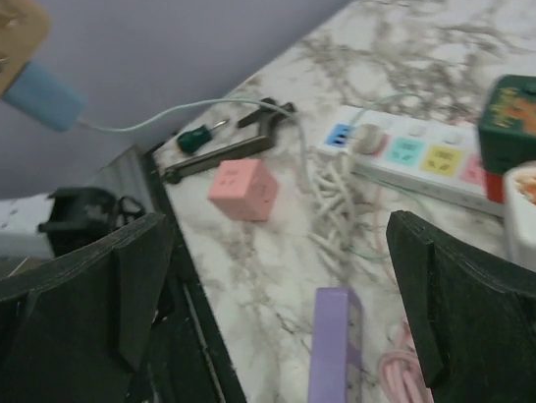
Question: Does the pink cube socket measure wider than 0.16 m? Answer yes or no.
Answer: no

Question: So if the green-handled screwdriver near (190, 142) were to go to where the pink cube socket near (243, 191) is, what's that move in the camera's left/right, up/down and forward/back? I need it in meters. Positive means left and up and forward.
Answer: (-0.111, -0.071, -0.176)

